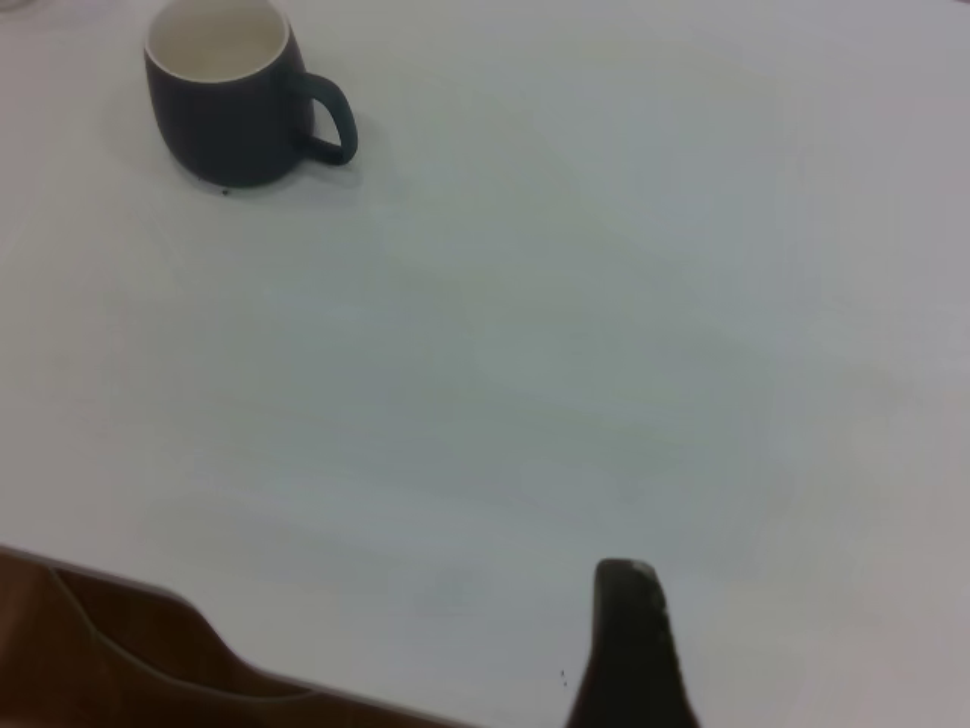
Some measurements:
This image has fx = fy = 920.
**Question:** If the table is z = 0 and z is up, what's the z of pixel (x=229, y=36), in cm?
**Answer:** 6.6 cm

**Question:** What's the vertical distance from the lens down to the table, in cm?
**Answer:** 45.6 cm

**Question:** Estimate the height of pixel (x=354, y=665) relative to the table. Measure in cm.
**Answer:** 0.0 cm

